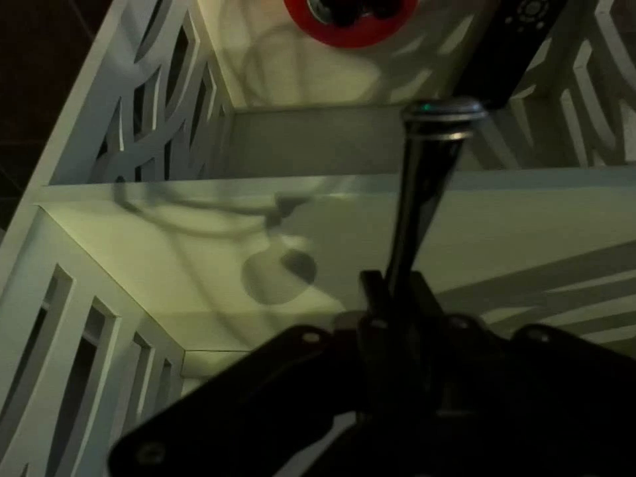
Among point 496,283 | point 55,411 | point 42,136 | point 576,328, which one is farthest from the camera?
point 42,136

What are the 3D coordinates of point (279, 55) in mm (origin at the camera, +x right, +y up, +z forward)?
(-42, 198, 527)

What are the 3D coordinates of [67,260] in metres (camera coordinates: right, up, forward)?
(-0.143, -0.012, 0.274)

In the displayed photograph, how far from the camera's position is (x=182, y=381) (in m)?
0.421

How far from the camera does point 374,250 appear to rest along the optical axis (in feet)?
0.886

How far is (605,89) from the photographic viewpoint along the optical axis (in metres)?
0.444

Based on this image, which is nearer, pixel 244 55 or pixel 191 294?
pixel 191 294

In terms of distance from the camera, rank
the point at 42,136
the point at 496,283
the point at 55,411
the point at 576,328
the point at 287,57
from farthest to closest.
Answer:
the point at 42,136 > the point at 287,57 > the point at 576,328 > the point at 496,283 > the point at 55,411

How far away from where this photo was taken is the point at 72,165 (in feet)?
0.892

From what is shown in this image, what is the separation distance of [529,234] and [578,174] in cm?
4.0

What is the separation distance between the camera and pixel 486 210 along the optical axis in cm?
23.4

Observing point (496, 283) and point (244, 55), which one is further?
point (244, 55)

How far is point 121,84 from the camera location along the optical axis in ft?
1.075

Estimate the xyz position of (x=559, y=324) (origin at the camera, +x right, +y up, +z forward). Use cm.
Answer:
(16.7, -6.0, 34.1)

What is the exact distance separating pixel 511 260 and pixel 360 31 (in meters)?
0.283

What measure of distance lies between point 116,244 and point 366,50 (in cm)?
35.6

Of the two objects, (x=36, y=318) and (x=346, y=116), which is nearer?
(x=36, y=318)

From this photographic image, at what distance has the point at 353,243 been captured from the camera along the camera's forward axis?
266 millimetres

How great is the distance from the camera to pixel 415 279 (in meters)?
0.158

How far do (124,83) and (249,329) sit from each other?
7.92 inches

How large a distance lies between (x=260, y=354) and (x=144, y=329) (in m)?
0.275

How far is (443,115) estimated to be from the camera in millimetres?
108

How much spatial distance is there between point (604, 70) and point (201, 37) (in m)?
0.376
